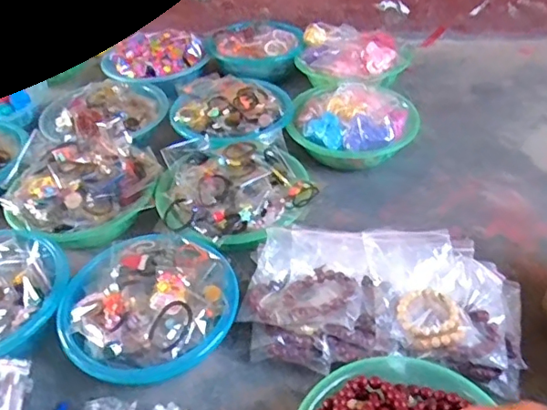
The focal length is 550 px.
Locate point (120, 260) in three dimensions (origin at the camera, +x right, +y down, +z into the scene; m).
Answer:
(-0.208, 0.075, 0.755)

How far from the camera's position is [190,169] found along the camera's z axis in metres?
0.900

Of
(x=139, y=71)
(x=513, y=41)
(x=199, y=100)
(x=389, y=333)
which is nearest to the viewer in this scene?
(x=389, y=333)

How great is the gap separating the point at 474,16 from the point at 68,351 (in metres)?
1.248

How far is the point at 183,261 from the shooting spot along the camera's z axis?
74.8 cm

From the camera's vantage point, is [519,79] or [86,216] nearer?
[86,216]

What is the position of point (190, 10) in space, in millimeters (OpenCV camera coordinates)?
(-212, -494, 1402)

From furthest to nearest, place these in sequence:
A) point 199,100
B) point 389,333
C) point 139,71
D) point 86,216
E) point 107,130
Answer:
point 139,71 → point 199,100 → point 107,130 → point 86,216 → point 389,333

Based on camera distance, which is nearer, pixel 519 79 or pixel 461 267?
pixel 461 267

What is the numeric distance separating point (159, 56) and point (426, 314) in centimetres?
81.2

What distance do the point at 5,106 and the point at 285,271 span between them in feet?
2.549

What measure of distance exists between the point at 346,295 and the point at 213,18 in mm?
967

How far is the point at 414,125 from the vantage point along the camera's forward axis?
100.2cm

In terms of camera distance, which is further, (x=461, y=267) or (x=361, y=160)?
(x=361, y=160)

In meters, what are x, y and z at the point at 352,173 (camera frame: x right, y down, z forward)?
(0.145, -0.058, 1.019)

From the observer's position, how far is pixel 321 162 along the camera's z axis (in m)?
1.004

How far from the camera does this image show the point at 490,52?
4.485 ft

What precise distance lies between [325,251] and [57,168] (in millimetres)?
433

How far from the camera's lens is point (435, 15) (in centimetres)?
139.4

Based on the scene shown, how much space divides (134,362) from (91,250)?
272 millimetres

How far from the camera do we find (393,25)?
1.422 metres

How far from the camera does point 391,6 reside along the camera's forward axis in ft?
4.571

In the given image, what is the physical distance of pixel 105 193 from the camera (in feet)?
2.838
